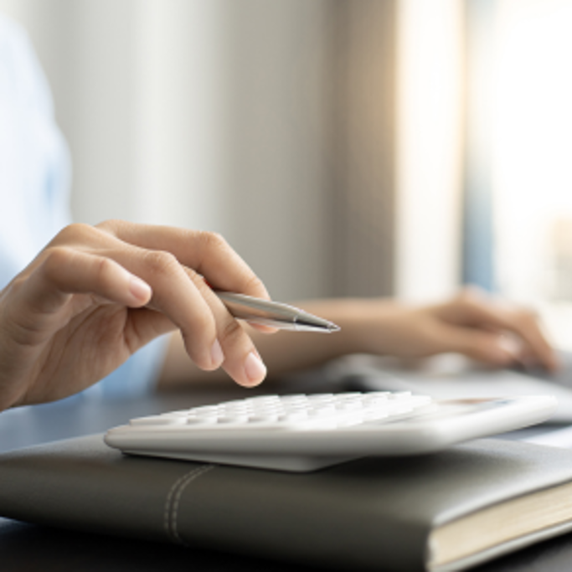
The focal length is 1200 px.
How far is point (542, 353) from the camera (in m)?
0.887
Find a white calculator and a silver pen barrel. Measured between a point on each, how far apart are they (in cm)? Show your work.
White calculator: at (324, 429), depth ≈ 40.3 cm
Silver pen barrel: at (274, 314), depth ≈ 48.2 cm
Difference in the image plane ≈ 4.6 cm
Depth difference = 48.2 − 40.3 = 7.9 cm
Total distance = √(difference in the image plane² + depth difference²) = √(4.6² + 7.9²) = 9.1 cm
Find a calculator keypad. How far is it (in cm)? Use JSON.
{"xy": [294, 412], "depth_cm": 43.3}
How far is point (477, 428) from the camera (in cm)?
40.6
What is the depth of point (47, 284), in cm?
45.9
